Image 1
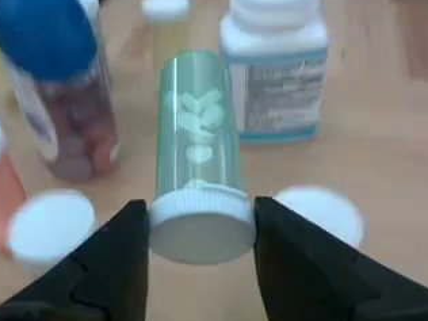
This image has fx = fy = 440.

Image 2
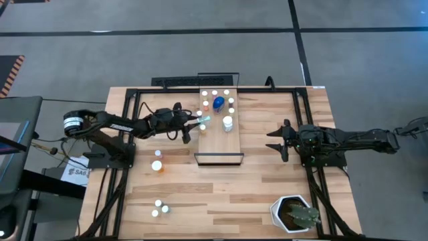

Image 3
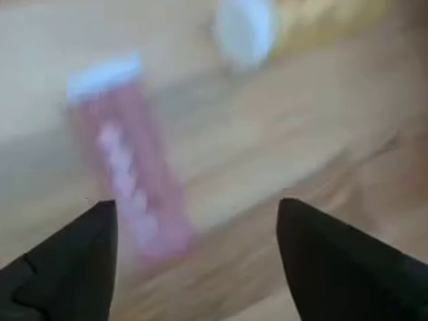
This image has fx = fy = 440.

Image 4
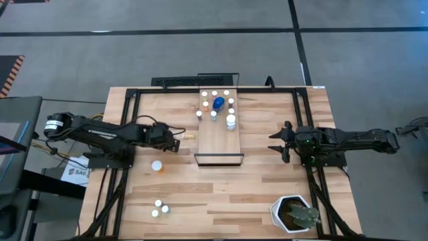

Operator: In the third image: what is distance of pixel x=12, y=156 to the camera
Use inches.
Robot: 5.4 inches
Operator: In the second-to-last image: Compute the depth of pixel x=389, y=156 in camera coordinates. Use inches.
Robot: 7.6 inches
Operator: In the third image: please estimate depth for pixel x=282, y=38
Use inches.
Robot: 6.8 inches
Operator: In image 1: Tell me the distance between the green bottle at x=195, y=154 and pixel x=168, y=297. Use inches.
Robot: 3.5 inches
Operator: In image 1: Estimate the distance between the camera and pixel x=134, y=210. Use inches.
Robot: 3.8 inches
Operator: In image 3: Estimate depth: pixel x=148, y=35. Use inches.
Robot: 6.1 inches
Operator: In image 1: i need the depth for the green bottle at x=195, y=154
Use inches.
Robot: 4.3 inches
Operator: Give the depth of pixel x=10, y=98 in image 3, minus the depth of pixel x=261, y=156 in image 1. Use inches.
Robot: -3.8 inches
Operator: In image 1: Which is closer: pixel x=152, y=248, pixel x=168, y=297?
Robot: Pixel x=152, y=248
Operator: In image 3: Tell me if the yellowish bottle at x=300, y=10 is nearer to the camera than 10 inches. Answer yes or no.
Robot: Yes
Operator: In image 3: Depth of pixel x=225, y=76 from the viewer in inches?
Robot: 6.5 inches
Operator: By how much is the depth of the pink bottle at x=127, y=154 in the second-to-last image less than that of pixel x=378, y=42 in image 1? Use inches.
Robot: 10.0 inches
